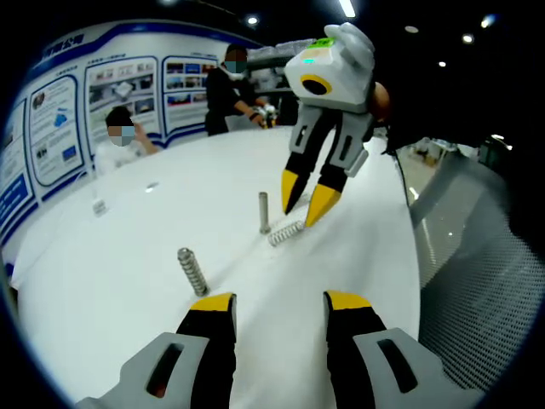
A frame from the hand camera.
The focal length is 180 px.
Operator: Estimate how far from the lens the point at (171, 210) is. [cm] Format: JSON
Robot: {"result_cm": 30.2}
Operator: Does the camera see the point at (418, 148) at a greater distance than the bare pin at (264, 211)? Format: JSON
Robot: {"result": true}
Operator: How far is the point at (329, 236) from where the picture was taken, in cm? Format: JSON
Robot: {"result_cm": 23.8}
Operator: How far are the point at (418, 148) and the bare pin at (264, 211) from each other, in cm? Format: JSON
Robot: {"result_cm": 462.7}
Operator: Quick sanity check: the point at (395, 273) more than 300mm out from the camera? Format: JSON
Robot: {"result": false}
